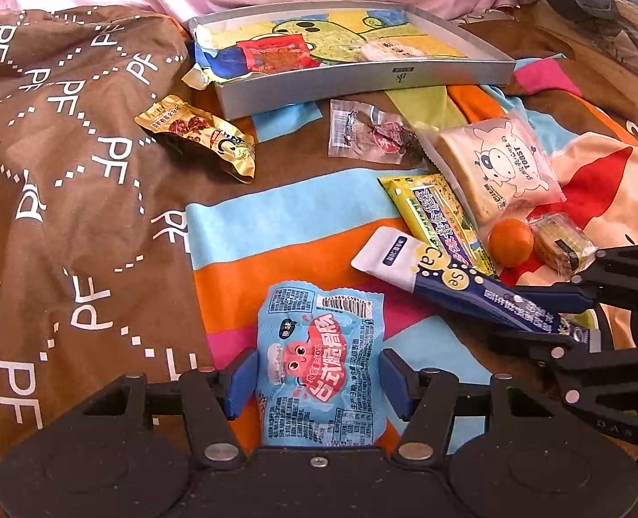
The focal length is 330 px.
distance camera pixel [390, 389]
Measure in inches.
The depth is 4.8 in.
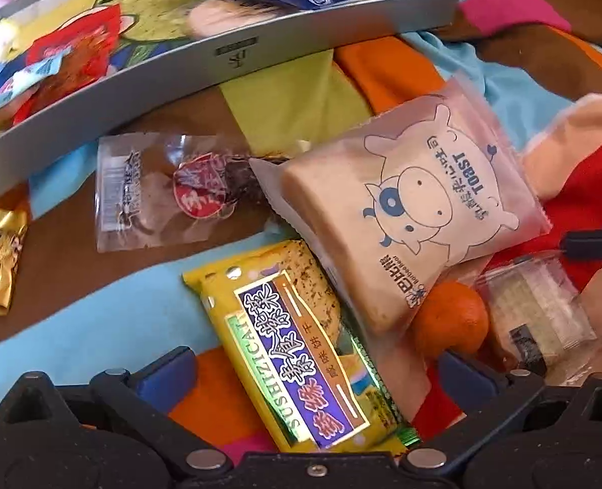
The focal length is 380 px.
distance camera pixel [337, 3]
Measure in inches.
The depth is 7.2 in.
